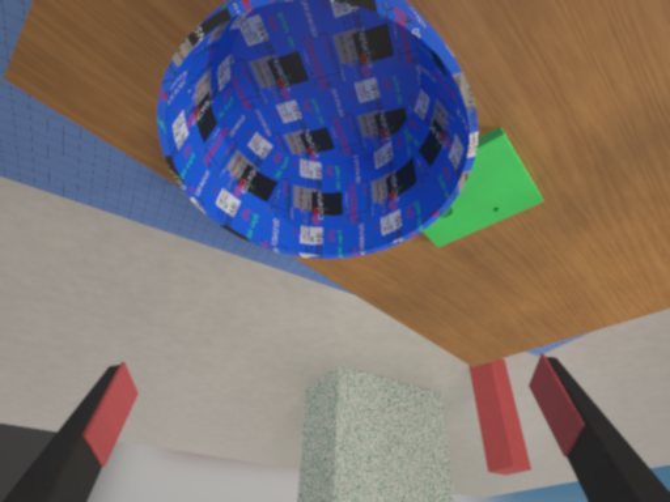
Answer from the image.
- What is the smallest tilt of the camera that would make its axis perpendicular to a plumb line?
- 40°
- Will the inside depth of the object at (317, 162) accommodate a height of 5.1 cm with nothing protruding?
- yes
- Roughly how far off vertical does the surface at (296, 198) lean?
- 13°
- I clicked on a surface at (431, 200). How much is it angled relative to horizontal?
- 84°
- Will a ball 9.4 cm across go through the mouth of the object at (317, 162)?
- yes
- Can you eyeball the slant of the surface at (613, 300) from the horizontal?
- 0°
